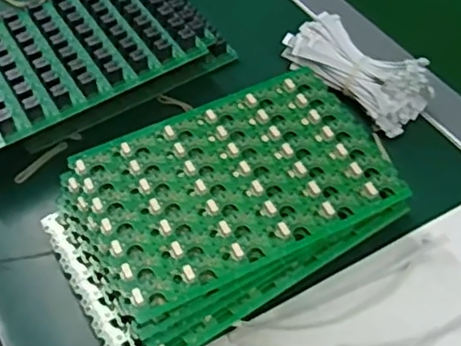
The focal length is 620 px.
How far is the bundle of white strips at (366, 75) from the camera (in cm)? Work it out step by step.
Opposite edges: (306, 22), (423, 111)
True size ≈ 11.7 cm
Size in pixels = √((423 − 306)² + (111 − 22)²) = 147 px
Distance from the camera = focal length × true size / size in pixels = 620 × 11.7 / 147 = 49.3 cm
